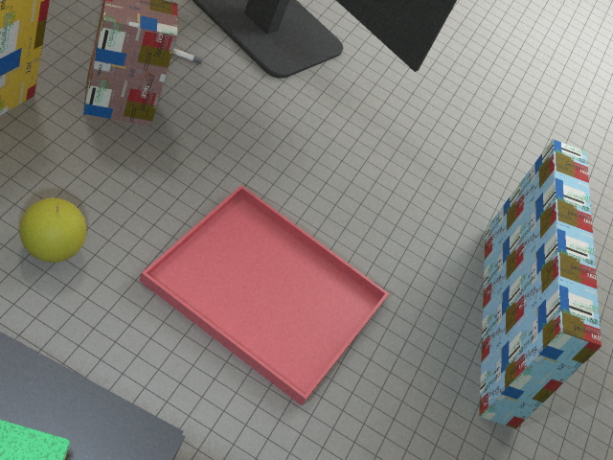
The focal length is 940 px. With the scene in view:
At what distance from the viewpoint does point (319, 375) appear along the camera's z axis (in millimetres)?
1111

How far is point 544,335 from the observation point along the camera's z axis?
105.0 centimetres

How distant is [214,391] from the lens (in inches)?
41.48

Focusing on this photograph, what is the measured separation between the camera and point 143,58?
1190 mm

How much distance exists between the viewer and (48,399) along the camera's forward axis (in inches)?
28.26

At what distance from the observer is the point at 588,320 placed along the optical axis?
104.0 cm

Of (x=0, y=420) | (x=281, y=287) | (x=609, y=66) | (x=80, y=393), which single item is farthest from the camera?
(x=609, y=66)

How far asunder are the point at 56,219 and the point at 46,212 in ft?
0.049

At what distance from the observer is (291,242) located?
122.8cm

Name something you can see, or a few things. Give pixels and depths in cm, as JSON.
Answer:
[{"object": "box", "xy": [538, 287], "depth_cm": 111.1}, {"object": "tray", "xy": [266, 291], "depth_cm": 116.3}]

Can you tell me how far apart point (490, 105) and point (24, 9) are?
795 mm

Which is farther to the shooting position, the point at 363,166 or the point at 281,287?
the point at 363,166

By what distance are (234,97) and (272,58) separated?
0.364ft

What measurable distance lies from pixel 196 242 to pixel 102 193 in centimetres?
13.5

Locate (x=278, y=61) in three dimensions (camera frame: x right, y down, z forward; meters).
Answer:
(-0.043, -0.258, 1.444)

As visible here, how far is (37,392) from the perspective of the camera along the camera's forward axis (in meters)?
0.718

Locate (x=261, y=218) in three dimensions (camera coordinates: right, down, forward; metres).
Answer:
(-0.059, -0.016, 1.238)

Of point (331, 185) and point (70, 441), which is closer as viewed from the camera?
point (70, 441)
